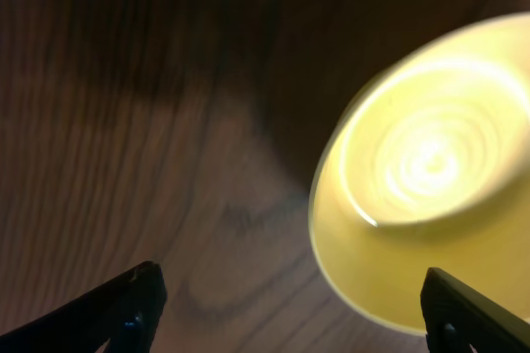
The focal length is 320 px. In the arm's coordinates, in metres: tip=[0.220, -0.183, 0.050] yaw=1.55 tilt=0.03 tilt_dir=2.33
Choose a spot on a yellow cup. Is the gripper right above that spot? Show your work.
Yellow cup: at (458, 189)
Where the gripper would land: (285, 194)
Gap right in the picture ~ 0.082 m
Gap up in the picture ~ 0.005 m
Picture right, in the arm's axes = (cos(yaw), sin(yaw)) = (cos(1.55), sin(1.55)) = (0.021, 1.000)
Picture up, in the arm's axes = (-sin(yaw), cos(yaw)) = (-1.000, 0.021)
Move = gap right * picture right + gap up * picture up = 0.082 * (0.021, 1.000) + 0.005 * (-1.000, 0.021) = (-0.003, 0.082) m
New position = tip + move = (0.220, -0.183) + (-0.003, 0.082) = (0.217, -0.101) m
Distance to move = sqrt((-0.003)**2 + 0.082**2) = 0.082 m
Lined up (within 0.02 m)? 0.082 >= 0.02, so no
